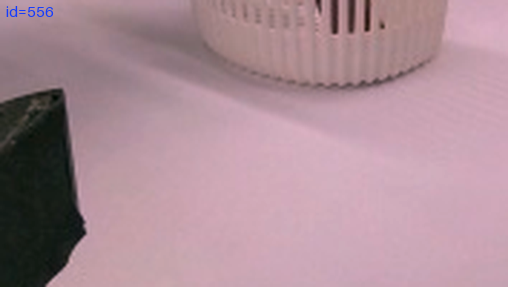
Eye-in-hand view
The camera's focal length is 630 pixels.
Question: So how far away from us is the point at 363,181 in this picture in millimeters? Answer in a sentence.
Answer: In this image, the depth of the point at 363,181 is roughly 248 mm.

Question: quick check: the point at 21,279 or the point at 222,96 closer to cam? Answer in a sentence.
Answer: Looking at the point at 21,279 and the point at 222,96, what sits nearer the lens is the point at 21,279.

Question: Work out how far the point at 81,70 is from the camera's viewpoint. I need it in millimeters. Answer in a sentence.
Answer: The distance from the camera to the point at 81,70 is 347 mm.

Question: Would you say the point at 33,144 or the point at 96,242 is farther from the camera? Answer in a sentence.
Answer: As for the point at 33,144 and the point at 96,242, the farther away is the point at 96,242.

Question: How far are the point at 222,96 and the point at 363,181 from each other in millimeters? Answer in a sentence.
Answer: The actual distance between the point at 222,96 and the point at 363,181 is close to 95 mm.

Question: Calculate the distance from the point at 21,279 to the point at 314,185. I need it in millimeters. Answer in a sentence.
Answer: The 3D distance between the point at 21,279 and the point at 314,185 comes to 178 mm.

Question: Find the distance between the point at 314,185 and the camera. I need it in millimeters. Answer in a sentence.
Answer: The camera is separated from the point at 314,185 by 249 mm.

